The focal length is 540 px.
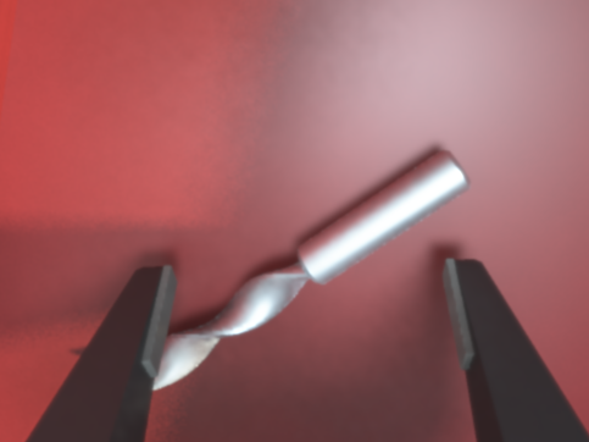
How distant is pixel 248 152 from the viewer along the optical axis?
0.393 feet

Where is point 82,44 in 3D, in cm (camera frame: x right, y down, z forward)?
(-4.4, -3.7, 11.4)

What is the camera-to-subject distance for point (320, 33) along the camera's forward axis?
0.11m

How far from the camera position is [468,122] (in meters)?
0.12

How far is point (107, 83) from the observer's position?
0.12 metres

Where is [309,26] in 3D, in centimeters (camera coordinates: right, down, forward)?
(0.3, -4.0, 11.0)

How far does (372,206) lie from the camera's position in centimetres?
11.4

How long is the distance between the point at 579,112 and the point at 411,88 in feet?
0.12

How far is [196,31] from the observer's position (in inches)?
4.38

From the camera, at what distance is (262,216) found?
0.12 m

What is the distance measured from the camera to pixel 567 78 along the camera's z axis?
4.35 inches
